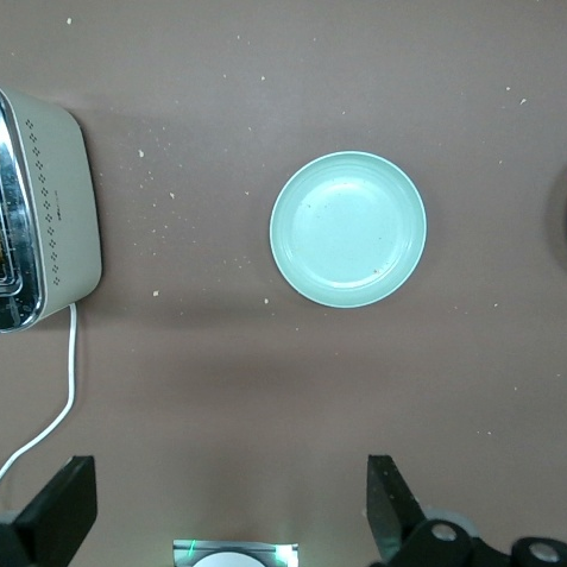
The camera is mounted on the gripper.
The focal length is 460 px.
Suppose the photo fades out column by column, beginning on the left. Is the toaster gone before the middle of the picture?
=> yes
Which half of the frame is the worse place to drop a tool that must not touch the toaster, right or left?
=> left
